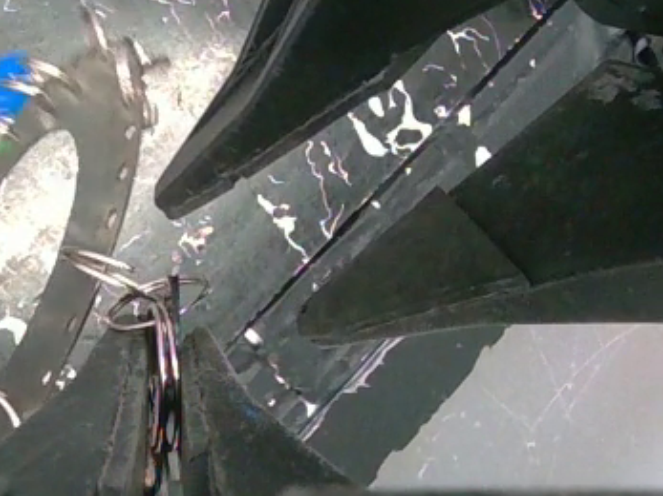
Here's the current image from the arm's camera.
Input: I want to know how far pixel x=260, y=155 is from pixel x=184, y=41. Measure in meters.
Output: 0.261 m
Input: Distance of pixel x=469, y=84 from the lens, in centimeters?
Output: 46.8 cm
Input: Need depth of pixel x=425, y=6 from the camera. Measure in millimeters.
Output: 96 mm
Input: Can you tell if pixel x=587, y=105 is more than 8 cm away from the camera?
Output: yep
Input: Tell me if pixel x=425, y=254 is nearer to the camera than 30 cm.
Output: yep
